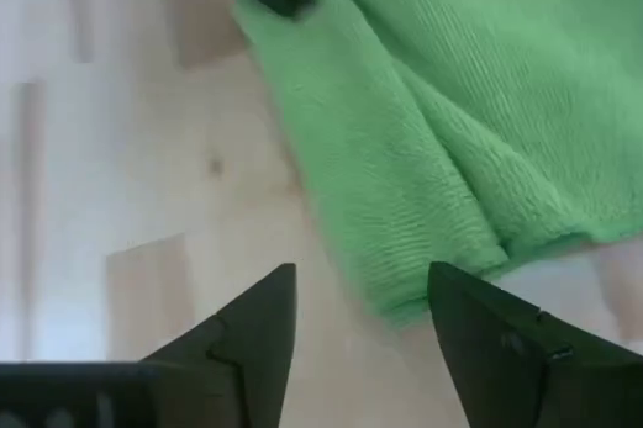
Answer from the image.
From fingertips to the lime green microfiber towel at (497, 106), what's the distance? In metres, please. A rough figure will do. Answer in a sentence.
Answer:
The gap is 0.08m.
